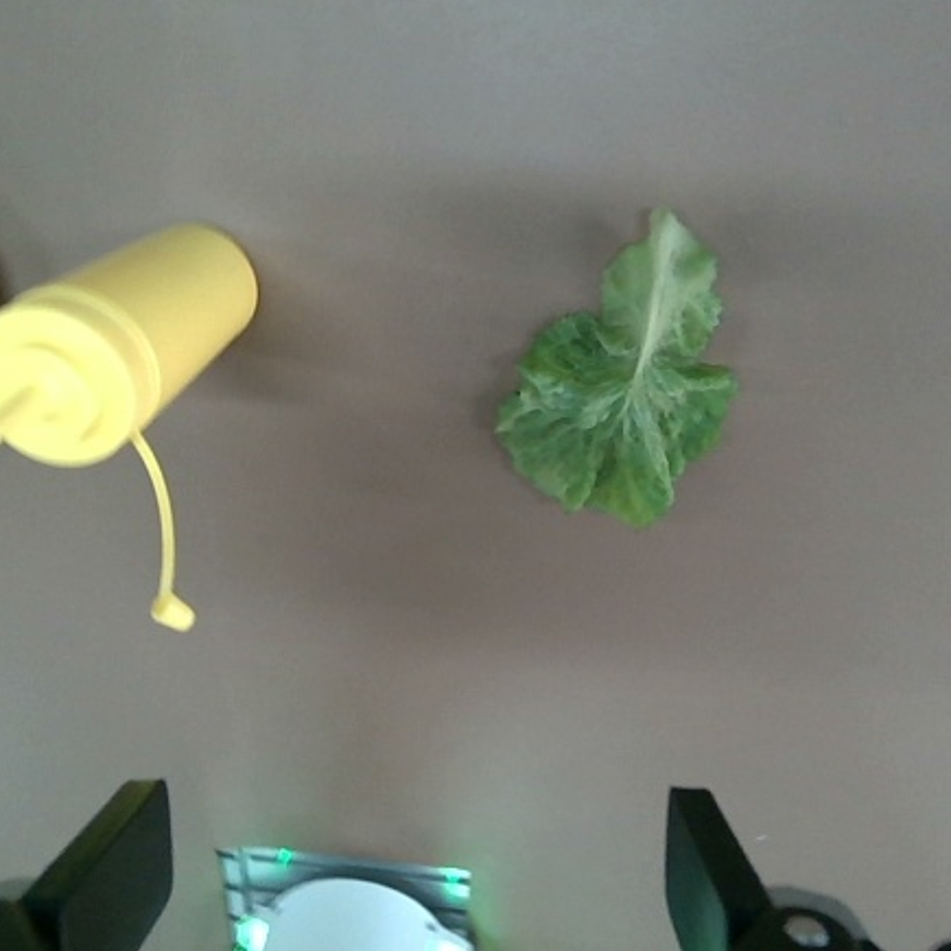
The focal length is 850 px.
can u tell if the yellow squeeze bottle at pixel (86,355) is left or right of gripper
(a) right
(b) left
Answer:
b
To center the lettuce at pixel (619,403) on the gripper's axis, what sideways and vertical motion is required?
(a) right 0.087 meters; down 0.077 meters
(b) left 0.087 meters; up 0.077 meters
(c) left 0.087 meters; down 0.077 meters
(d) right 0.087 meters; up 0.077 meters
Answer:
d
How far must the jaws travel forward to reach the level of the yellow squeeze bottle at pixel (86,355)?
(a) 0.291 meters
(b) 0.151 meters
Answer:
b
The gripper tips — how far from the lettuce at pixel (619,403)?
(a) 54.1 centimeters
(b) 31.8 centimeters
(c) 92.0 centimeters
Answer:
b
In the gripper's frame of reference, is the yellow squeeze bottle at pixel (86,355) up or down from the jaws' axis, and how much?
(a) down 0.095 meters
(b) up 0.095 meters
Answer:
b
